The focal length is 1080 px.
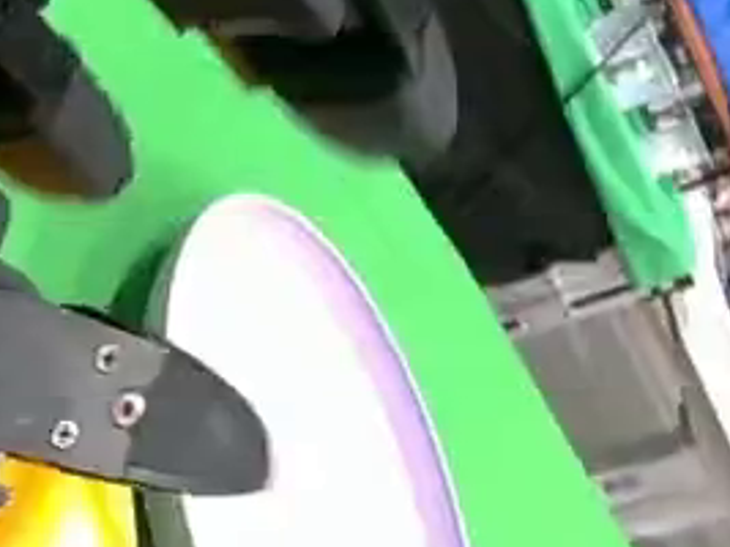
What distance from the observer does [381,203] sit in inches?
22.59

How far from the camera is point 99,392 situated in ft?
0.415

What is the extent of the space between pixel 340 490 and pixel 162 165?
0.439 feet

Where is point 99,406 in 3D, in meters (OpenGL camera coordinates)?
(-0.031, -0.016, -0.127)

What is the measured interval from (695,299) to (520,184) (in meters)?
0.491

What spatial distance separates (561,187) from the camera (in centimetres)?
115.6

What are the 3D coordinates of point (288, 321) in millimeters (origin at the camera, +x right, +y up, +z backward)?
(-29, -17, -400)

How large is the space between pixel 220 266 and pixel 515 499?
29.8 centimetres

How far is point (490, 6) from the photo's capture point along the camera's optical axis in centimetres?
102.7

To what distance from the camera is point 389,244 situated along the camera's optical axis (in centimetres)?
56.3

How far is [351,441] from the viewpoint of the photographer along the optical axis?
0.421 metres

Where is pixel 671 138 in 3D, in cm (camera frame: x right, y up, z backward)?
(32.8, 14.9, -119.3)

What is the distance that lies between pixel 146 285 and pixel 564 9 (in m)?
0.793

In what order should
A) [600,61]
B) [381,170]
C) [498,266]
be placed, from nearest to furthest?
[381,170] < [600,61] < [498,266]

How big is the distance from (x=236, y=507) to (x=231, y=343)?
0.056 metres

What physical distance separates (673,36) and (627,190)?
0.581 feet

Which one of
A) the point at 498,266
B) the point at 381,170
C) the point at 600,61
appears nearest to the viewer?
the point at 381,170

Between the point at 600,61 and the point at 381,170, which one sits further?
the point at 600,61

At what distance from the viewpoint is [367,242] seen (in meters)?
0.534

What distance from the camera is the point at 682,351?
4.497 feet

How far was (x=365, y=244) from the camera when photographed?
1.733 feet
